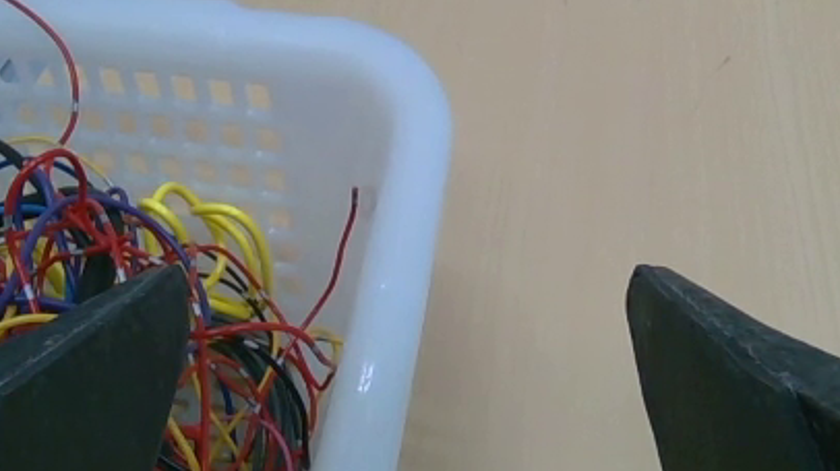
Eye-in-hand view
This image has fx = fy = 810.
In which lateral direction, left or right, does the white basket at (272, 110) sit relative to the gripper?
left
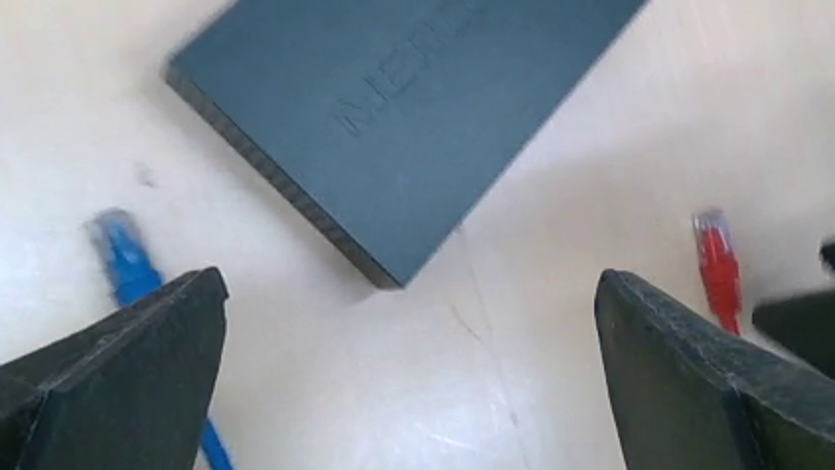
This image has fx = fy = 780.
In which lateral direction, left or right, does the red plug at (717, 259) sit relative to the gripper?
right
